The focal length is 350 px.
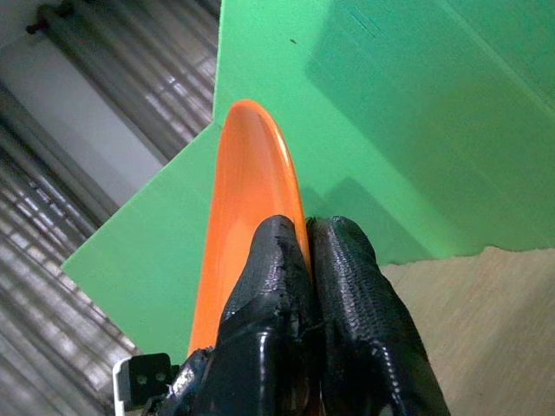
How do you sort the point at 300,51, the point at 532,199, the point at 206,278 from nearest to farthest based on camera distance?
the point at 206,278 < the point at 532,199 < the point at 300,51

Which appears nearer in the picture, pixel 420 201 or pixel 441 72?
pixel 441 72

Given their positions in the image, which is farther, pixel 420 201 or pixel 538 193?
pixel 420 201

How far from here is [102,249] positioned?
2.488 ft

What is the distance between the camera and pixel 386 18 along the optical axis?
300 millimetres

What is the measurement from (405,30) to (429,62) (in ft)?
0.11

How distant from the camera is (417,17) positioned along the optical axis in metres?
0.28

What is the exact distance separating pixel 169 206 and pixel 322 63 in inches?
20.14

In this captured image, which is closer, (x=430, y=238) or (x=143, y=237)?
(x=430, y=238)

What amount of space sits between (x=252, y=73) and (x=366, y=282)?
50.6 cm

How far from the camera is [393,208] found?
0.50 metres

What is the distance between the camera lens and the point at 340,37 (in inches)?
13.84

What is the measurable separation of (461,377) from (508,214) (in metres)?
0.17

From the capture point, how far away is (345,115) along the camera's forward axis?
431mm

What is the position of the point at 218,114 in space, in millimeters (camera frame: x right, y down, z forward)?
(-132, -199, 772)

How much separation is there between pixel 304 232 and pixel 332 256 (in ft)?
0.04

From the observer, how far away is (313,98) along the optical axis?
456mm

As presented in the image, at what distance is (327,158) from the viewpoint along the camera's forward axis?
21.02 inches

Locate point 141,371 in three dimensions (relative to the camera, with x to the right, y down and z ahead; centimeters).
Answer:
(-12.0, 14.6, 30.8)

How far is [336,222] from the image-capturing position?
0.273 feet

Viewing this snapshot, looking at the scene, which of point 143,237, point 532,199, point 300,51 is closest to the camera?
point 532,199

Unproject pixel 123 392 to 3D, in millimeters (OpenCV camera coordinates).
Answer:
(-132, 160, 299)

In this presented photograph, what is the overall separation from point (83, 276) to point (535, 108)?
32.21 inches
